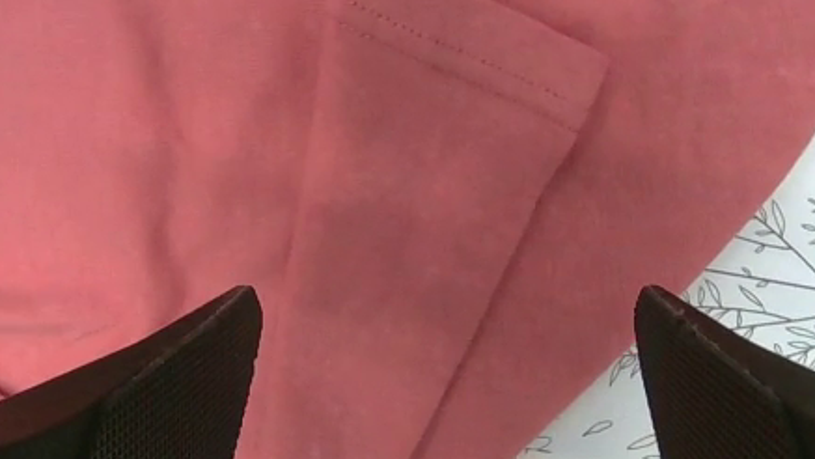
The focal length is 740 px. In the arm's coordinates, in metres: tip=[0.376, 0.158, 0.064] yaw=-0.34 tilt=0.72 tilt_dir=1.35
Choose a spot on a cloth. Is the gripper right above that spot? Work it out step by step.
Cloth: pixel (433, 125)
Going straight down, the gripper lands at: (467, 252)
Gap right in the picture: about -0.009 m
Gap up in the picture: about 0.034 m
Picture right, in the arm's axes = (cos(yaw), sin(yaw)) = (cos(-0.34), sin(-0.34)) = (0.943, -0.333)
Picture up, in the arm's axes = (-sin(yaw), cos(yaw)) = (0.333, 0.943)
Move = gap right * picture right + gap up * picture up = -0.009 * (0.943, -0.333) + 0.034 * (0.333, 0.943) = (0.003, 0.035) m
Target = tip + move = (0.376, 0.158) + (0.003, 0.035) = (0.379, 0.193) m
Length of the move = sqrt(0.003^2 + 0.035^2) = 0.035 m
Lined up (within 0.02 m)? 0.035 >= 0.02, so no
